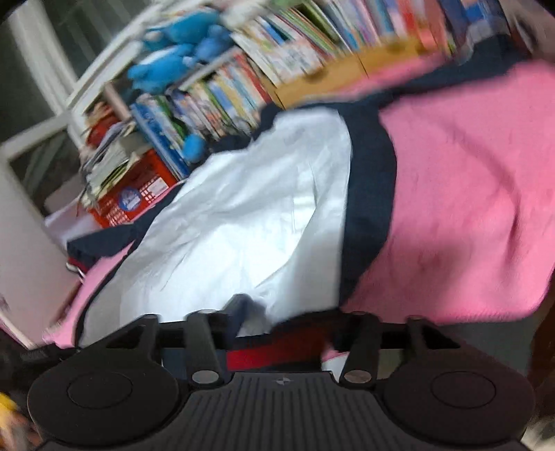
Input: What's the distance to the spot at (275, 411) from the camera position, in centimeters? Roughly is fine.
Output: 5 cm
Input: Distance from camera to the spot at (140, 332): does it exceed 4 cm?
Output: yes
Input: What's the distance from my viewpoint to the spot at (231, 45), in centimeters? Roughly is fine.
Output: 57 cm
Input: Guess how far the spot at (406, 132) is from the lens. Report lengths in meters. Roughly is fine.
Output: 0.25 m
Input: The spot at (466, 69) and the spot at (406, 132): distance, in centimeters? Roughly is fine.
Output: 25 cm
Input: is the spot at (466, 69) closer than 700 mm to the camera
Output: yes
